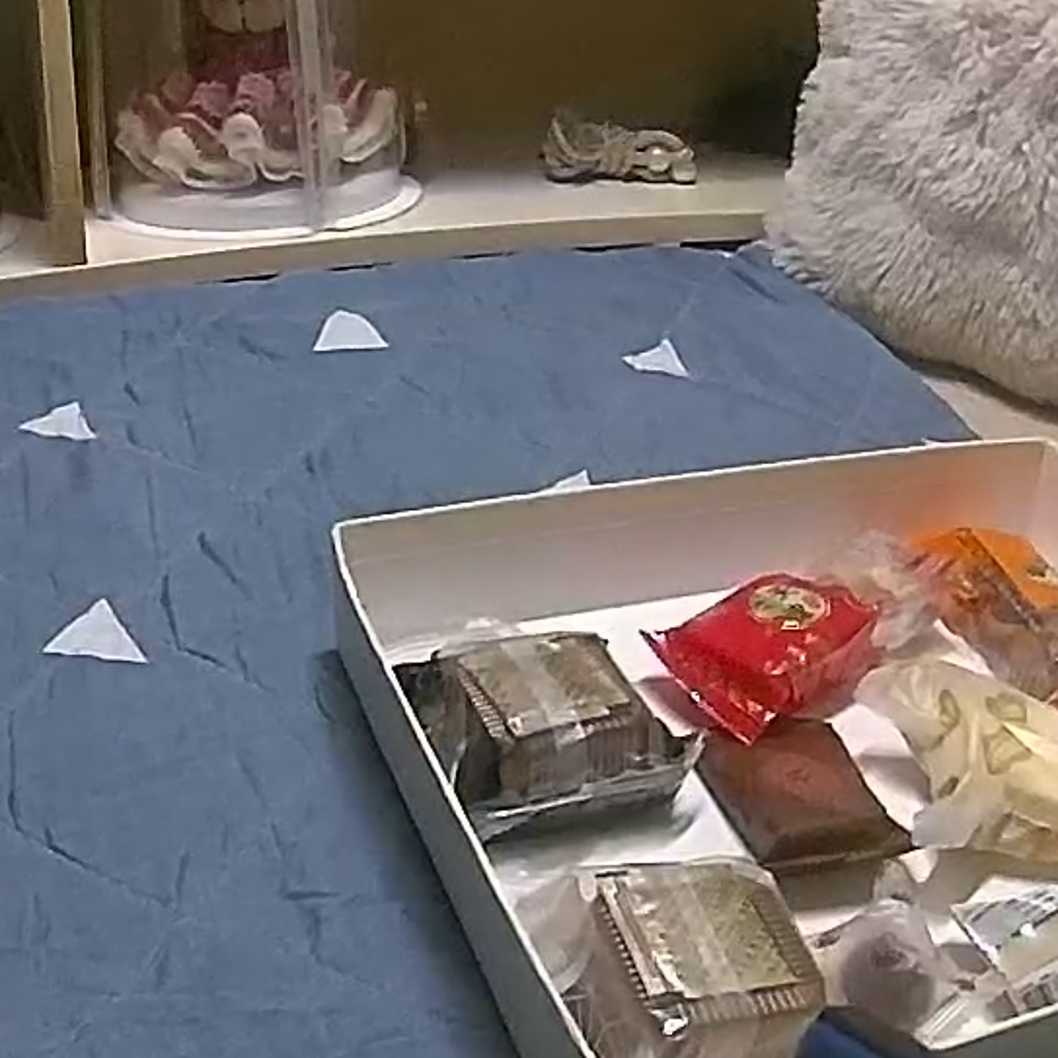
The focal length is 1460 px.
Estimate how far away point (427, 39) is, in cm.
100.1
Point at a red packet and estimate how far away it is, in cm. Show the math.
Location: (766, 643)
Endpoints: (746, 584), (823, 719)
Size in pixels = sqrt((823 - 746)**2 + (719 - 584)**2) = 155 px
Real size ~ 5.5 cm
Depth = focal length * real size / size in pixels = 1460 * 5.5 / 155 = 51.8 cm
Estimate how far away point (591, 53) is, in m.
1.035
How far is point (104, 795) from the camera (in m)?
0.466
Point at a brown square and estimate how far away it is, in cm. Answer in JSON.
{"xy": [801, 788], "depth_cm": 43.6}
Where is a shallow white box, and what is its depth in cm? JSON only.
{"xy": [1055, 476], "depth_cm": 56.5}
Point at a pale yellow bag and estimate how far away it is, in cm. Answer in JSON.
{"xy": [996, 751], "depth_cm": 41.4}
